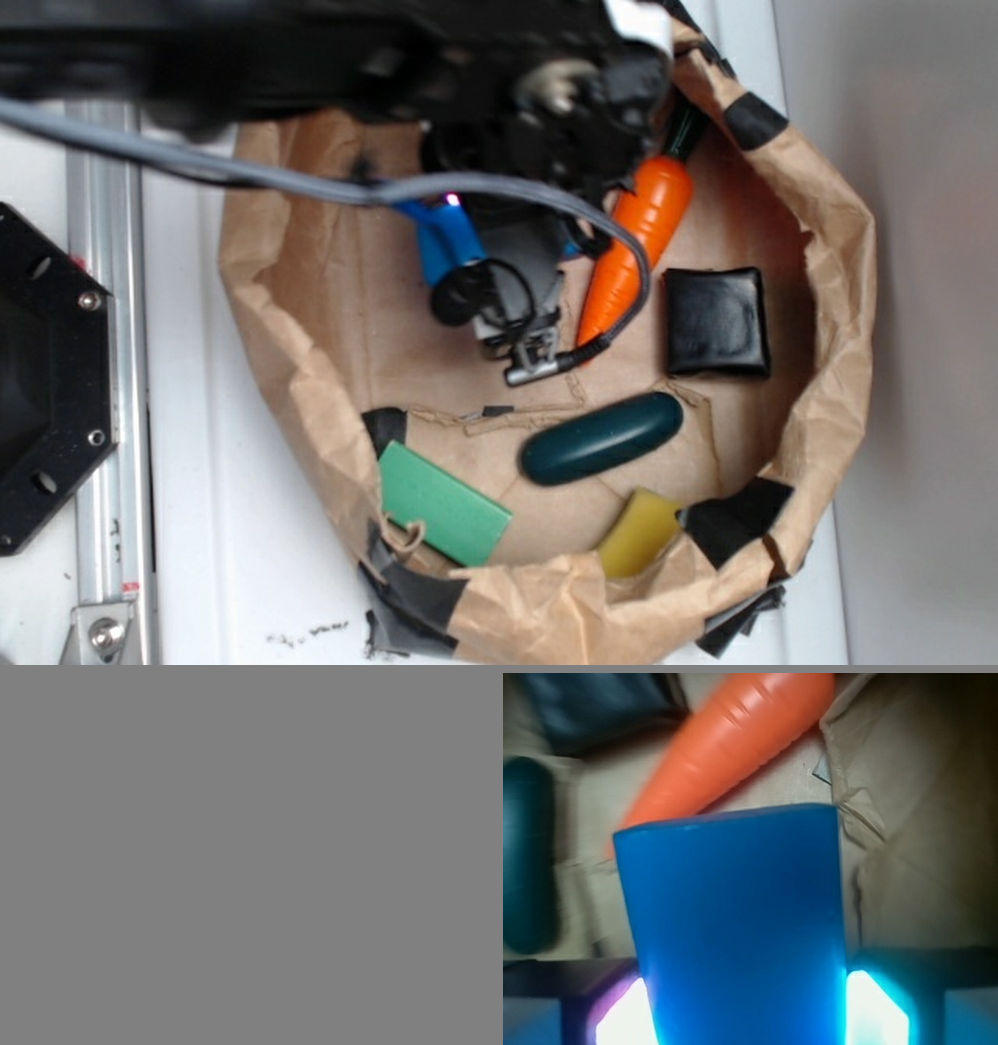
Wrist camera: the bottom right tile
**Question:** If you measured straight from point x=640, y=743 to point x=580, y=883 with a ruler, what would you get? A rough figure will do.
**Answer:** About 5 centimetres

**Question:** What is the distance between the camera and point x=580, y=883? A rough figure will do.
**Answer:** About 11 centimetres

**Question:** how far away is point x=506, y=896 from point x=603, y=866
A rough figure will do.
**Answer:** About 3 centimetres

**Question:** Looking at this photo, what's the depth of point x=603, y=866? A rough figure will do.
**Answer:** About 11 centimetres

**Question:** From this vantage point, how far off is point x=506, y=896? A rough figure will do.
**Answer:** About 10 centimetres

